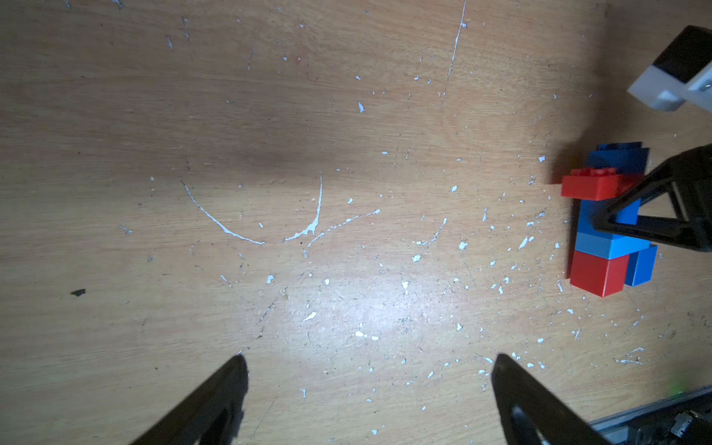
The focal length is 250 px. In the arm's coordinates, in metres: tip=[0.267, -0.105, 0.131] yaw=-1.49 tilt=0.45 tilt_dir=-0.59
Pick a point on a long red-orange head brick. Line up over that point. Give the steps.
Long red-orange head brick: pixel (597, 186)
Going straight down, the gripper lands at: (319, 267)
Error right in the picture ≈ 0.236 m
Error up in the picture ≈ 0.064 m
Picture right, in the arm's axes = (cos(yaw), sin(yaw)) = (cos(-1.49), sin(-1.49)) = (0.081, -0.997)
Picture up, in the arm's axes = (-sin(yaw), cos(yaw)) = (0.997, 0.081)
Move = error right × picture right + error up × picture up = 0.236 × (0.081, -0.997) + 0.064 × (0.997, 0.081) = (0.083, -0.230) m
New position = tip + move = (0.267, -0.105) + (0.083, -0.230) = (0.350, -0.335) m
Length of the move = √(0.083² + (-0.230)²) = 0.245 m
Lined up before moving (within 0.02 m)? 0.245 ≥ 0.02, so no
